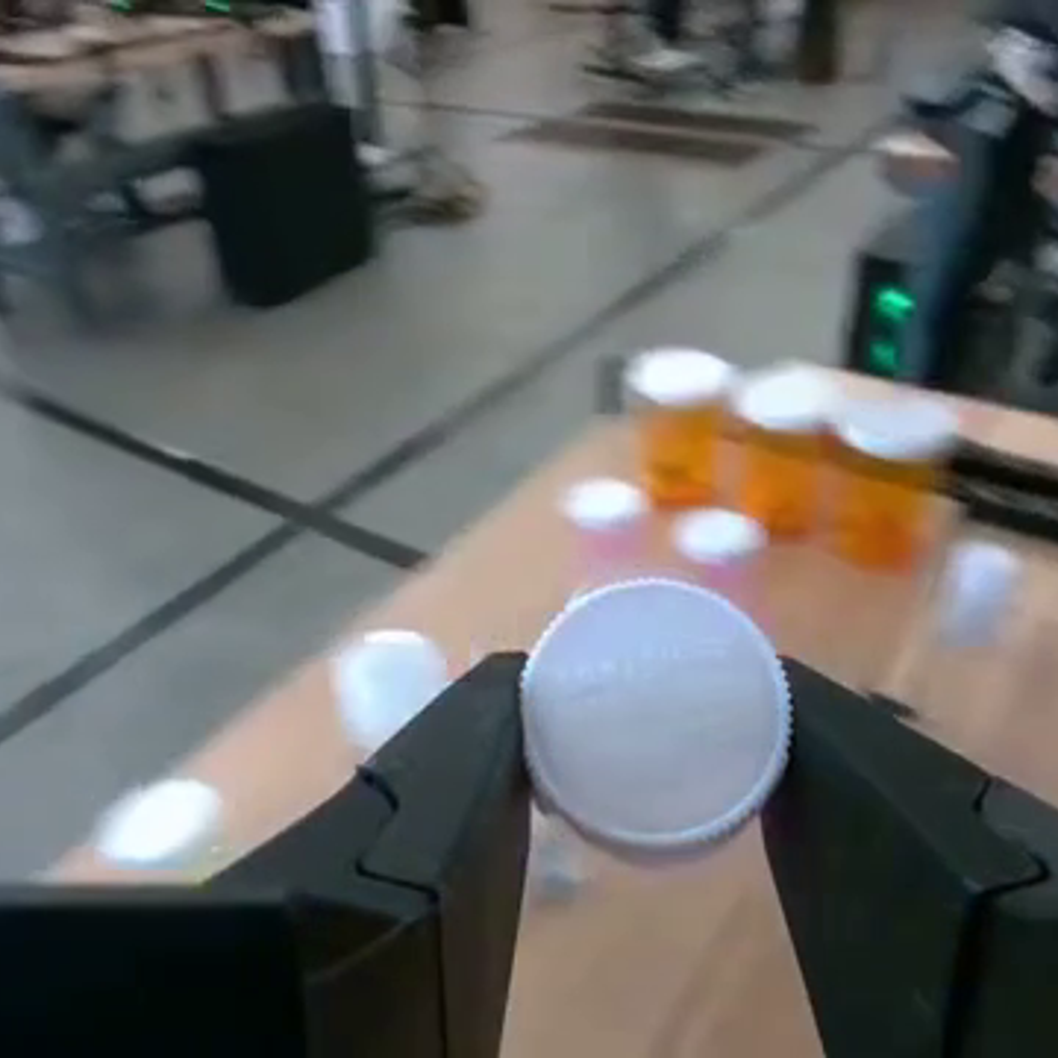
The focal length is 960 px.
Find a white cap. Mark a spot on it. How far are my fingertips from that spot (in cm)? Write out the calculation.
Where the fingertips would meet: pixel (658, 703), depth ≈ 11.0 cm
White cap: pixel (671, 377), depth ≈ 44.0 cm
Ahead = object depth - fingertip depth = 44.0 - 11.0 = 33.0 cm
Right of the fingertips ≈ 3.7 cm
Down from the fingertips ≈ -9.2 cm
Straight-line distance = √(ahead² + right² + down²) = √(33.0² + 3.7² + (-9.2)²) = 34.5 cm
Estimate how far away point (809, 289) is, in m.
3.310
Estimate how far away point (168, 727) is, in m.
1.743
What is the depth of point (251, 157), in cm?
310.6
